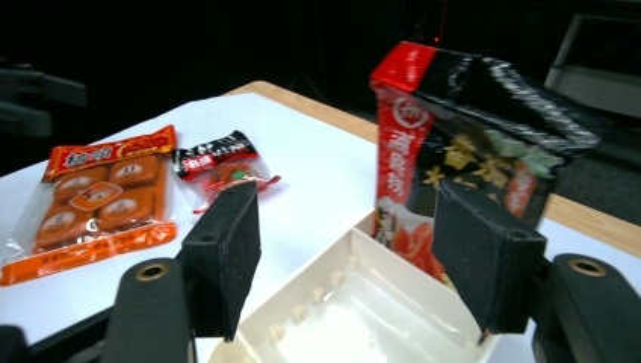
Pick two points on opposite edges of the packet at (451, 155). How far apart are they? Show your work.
Actual size ~ 13.1 cm
Edge pixels: (378, 108), (541, 213)
Size in pixels = sqrt((541 - 378)**2 + (213 - 108)**2) = 194 px
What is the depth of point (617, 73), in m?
1.30
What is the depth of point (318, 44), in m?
1.56
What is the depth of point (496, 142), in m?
0.18
